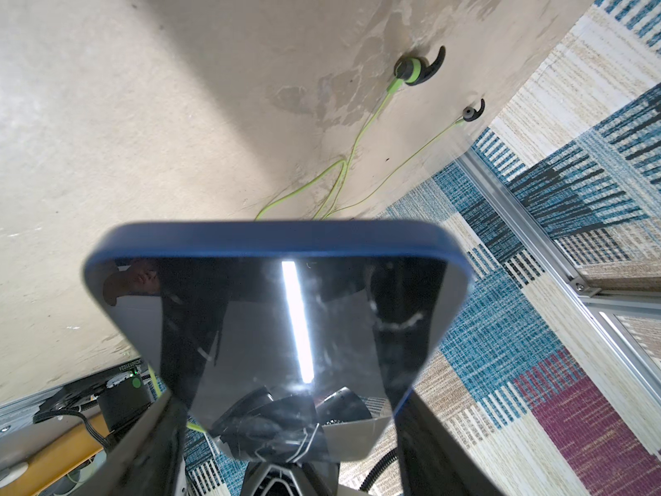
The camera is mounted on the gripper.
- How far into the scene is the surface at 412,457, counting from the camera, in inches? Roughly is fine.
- The surface at 412,457 sits about 3 in away.
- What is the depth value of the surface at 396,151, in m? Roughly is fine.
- It's 0.34 m away.
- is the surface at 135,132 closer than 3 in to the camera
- No.
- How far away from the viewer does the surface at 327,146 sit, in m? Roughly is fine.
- Estimated at 0.21 m.
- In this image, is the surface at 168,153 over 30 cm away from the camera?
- No.
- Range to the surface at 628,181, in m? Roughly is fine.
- Roughly 0.43 m.
